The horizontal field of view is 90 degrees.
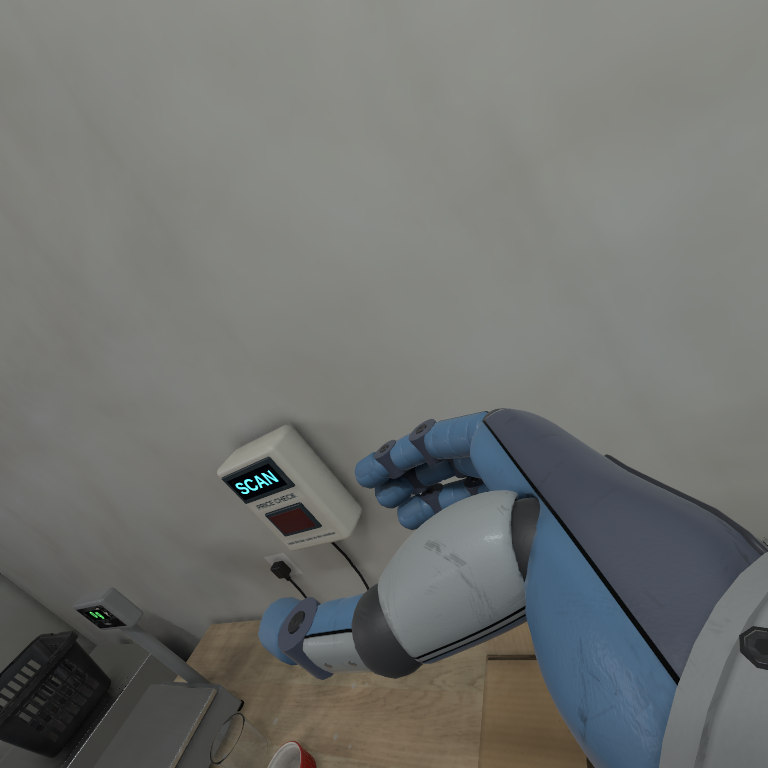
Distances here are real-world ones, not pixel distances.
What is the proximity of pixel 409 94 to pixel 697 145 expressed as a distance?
26.9cm

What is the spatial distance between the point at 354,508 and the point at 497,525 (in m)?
0.682

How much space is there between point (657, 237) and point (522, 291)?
13.5 centimetres

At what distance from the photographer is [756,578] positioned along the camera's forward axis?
0.045 m

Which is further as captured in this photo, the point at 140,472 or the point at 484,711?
the point at 140,472

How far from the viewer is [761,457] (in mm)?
467

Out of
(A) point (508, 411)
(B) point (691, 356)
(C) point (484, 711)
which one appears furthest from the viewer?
(C) point (484, 711)

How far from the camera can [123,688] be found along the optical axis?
4.276 ft

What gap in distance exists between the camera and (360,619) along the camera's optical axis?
0.085 meters

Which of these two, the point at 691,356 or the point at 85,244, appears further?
the point at 85,244

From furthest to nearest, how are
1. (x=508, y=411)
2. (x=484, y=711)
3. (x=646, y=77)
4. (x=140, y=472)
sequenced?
(x=140, y=472)
(x=484, y=711)
(x=646, y=77)
(x=508, y=411)

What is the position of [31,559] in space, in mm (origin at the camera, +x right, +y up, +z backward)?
(-1423, -708, -1547)

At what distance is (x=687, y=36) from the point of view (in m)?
0.311

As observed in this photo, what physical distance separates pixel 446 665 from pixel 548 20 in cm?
91.4

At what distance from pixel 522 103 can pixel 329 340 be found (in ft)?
1.170

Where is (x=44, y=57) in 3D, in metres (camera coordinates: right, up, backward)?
(-0.422, 0.406, -0.477)

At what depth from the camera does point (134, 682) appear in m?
1.326

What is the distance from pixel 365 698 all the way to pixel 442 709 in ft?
0.589

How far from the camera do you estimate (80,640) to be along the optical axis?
6.307ft

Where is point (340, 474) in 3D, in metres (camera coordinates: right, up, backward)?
(-0.081, -0.169, -0.715)

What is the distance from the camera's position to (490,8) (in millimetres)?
336

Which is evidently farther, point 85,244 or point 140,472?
point 140,472

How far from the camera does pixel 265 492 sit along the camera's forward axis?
2.231 feet
